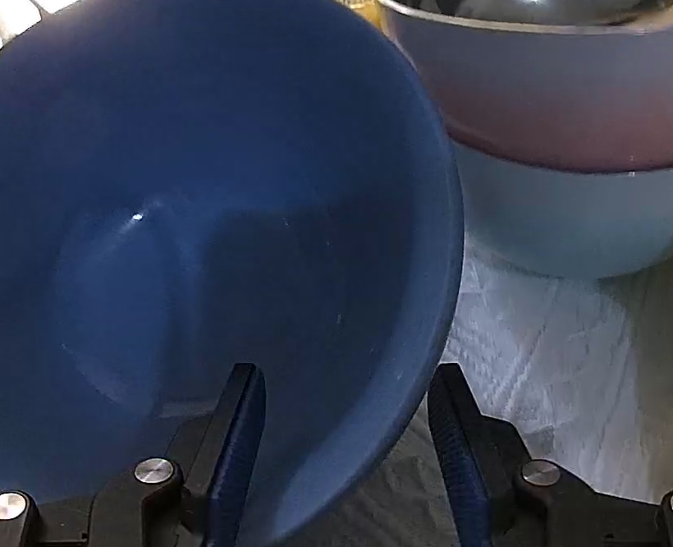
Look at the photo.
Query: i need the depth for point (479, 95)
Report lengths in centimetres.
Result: 10.7 cm.
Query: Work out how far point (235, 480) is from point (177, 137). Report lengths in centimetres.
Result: 11.7 cm.
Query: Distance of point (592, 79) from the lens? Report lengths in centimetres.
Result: 8.7 cm.
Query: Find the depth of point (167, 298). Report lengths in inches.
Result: 6.4 in.
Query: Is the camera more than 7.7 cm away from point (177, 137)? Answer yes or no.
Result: Yes.
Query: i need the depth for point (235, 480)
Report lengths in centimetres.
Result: 8.3 cm.
